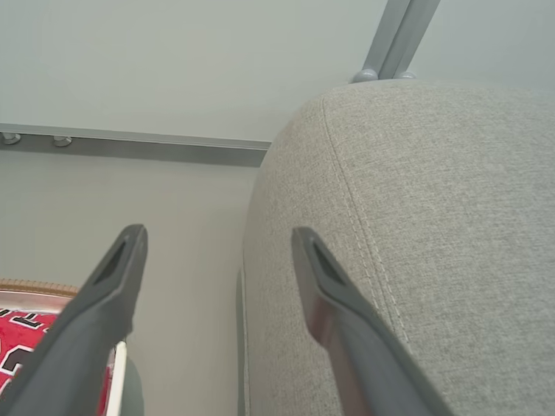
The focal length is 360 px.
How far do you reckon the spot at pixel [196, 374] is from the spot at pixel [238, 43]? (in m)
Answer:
roughly 0.483 m
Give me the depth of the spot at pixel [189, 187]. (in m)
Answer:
roughly 0.677 m
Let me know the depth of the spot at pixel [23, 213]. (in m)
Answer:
roughly 0.552 m
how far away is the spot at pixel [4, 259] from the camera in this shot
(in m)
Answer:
roughly 0.488 m
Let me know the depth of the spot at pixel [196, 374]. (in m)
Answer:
roughly 0.449 m
